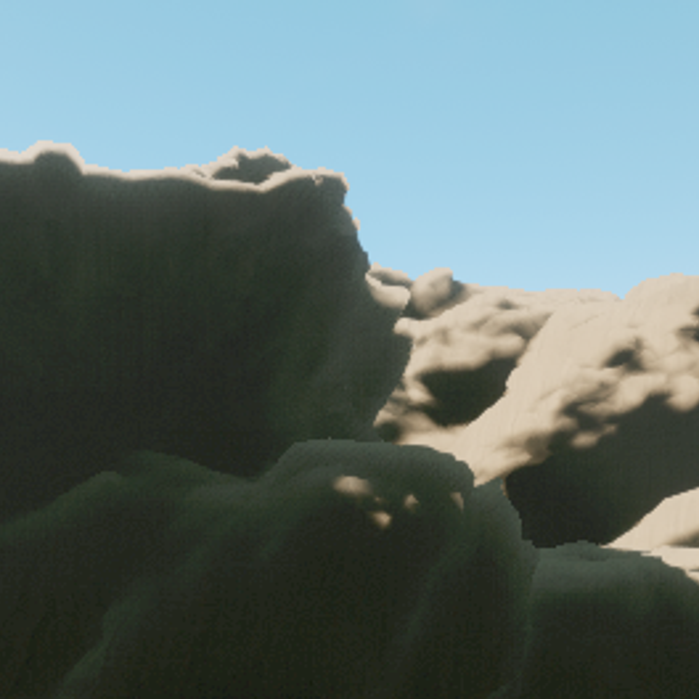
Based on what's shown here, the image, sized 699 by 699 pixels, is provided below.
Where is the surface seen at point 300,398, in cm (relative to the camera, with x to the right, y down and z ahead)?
(-329, 320, 5414)

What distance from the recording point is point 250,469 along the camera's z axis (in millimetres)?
47720

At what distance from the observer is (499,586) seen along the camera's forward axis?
35939 millimetres

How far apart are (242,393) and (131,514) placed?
12614 millimetres

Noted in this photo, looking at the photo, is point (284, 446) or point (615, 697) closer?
point (615, 697)

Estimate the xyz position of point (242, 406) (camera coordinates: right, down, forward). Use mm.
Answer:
(-6382, 3358, 49333)

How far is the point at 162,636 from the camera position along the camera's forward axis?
30.2m

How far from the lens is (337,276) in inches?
2264

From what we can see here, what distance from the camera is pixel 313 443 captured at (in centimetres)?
4128

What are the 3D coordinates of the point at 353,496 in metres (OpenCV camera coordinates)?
(0.07, 5.87, 33.64)

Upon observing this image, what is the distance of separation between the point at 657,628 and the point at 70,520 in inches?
1151

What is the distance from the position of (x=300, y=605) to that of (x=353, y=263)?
109 feet

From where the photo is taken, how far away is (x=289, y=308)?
172ft

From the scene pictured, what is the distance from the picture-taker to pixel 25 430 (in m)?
43.3

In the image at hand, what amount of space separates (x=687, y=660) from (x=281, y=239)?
32390mm

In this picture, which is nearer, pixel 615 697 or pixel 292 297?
pixel 615 697

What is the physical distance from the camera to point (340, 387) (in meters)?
61.7

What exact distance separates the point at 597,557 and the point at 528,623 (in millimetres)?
23648

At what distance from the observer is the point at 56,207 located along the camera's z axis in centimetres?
4790

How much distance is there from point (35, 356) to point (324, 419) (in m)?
21.2
